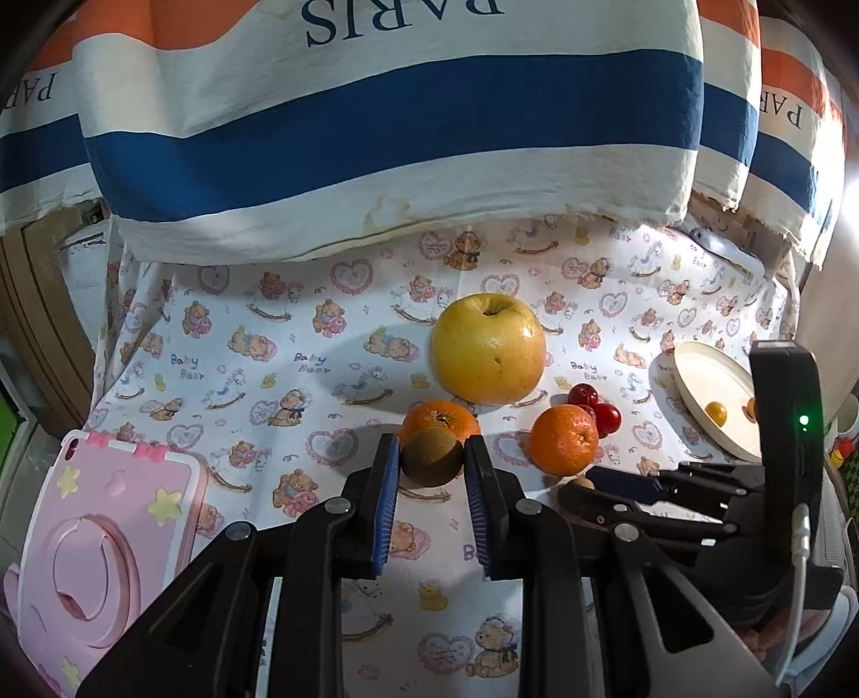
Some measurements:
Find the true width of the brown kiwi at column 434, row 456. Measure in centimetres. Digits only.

2.3

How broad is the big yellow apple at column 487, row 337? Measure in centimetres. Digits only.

8.2

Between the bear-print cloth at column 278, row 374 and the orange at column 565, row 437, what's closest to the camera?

orange

